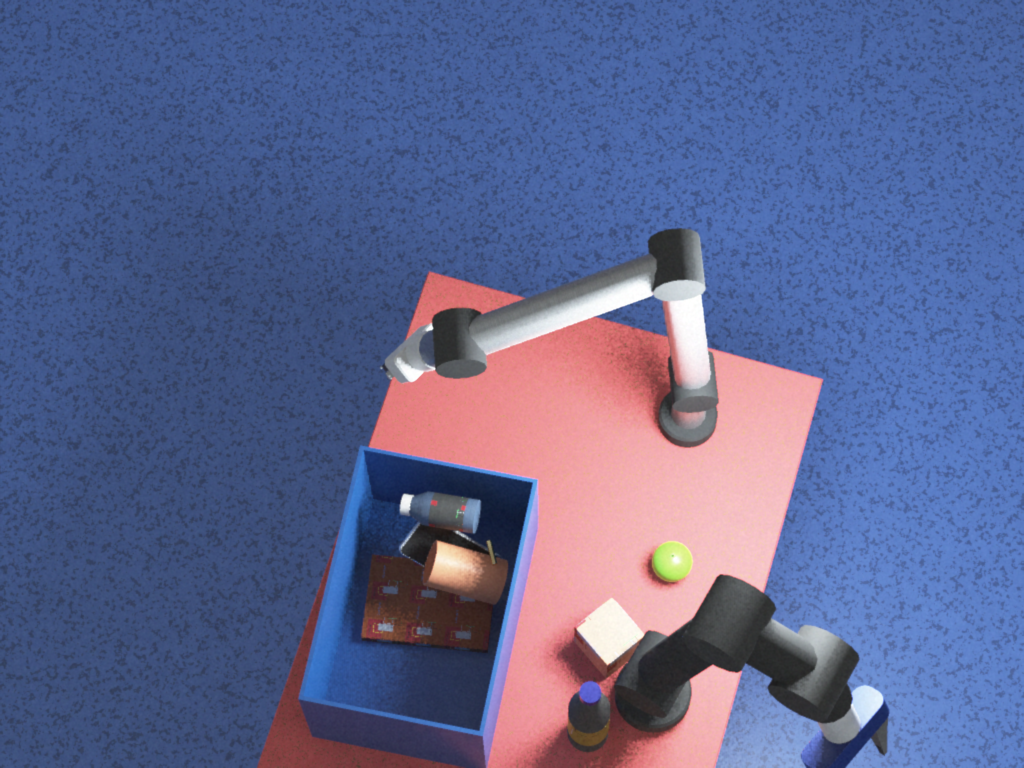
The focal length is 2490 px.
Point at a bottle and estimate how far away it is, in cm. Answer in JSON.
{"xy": [442, 511], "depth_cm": 356.4}
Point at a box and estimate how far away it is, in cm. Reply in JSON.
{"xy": [608, 637], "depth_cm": 360.8}
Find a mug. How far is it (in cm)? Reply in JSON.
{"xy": [464, 572], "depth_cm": 357.6}
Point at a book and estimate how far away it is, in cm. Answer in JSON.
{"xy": [421, 610], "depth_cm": 368.4}
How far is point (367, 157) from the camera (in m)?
4.82
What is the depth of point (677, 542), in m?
3.70
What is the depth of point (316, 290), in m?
4.72
